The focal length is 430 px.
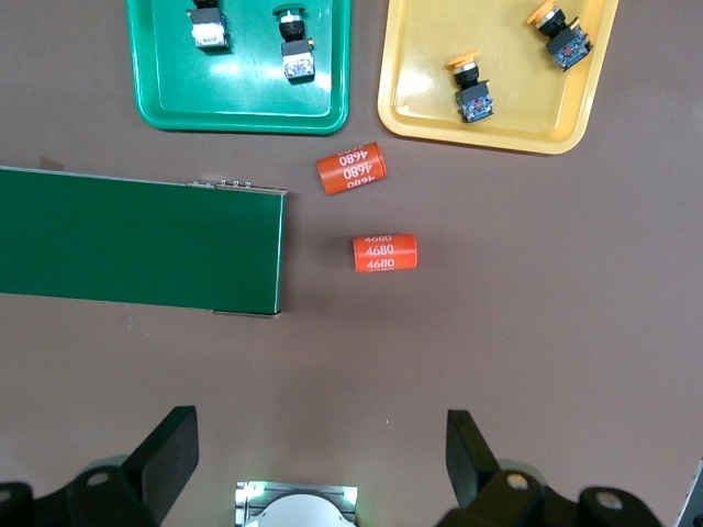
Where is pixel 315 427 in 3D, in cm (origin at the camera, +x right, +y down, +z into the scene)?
(-6.0, 25.4, 66.3)

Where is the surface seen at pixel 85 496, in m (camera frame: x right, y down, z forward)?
(-0.063, 0.055, 0.099)

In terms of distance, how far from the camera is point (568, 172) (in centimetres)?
57.0

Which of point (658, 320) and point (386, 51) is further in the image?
point (658, 320)

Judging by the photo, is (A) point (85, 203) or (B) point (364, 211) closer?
(A) point (85, 203)

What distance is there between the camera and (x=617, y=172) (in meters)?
0.572

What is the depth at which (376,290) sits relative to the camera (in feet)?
1.988

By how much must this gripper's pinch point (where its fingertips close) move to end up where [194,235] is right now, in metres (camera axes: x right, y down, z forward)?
(-0.177, -0.095, 0.337)

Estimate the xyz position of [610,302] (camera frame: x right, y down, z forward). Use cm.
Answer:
(37.9, 5.5, 62.5)

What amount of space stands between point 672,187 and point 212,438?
0.766m

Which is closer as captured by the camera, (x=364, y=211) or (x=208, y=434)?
(x=364, y=211)

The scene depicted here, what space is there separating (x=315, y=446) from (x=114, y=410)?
0.311m

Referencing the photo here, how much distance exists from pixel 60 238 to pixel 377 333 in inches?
16.54

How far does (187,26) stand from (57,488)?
71.8 centimetres

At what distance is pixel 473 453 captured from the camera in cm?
11.9

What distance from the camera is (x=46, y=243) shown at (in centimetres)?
49.4

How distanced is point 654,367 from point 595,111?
40.7 cm

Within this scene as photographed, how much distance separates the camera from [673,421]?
27.09 inches

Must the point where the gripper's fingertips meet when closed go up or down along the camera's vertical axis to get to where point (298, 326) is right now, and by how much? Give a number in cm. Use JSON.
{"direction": "down", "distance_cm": 2.9}

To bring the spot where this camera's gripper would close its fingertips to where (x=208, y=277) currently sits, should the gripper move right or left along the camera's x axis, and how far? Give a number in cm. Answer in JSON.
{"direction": "left", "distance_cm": 16.6}

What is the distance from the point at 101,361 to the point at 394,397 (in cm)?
43.8

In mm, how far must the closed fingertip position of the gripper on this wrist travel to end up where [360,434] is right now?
548

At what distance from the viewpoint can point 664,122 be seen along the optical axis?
0.555 metres

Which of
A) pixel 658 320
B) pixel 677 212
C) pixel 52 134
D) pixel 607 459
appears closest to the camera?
pixel 52 134

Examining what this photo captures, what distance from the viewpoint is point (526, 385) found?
0.659m

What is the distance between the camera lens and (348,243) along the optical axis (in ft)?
1.922

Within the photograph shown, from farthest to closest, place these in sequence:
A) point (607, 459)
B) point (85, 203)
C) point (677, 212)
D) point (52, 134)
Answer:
point (607, 459) > point (677, 212) > point (52, 134) > point (85, 203)
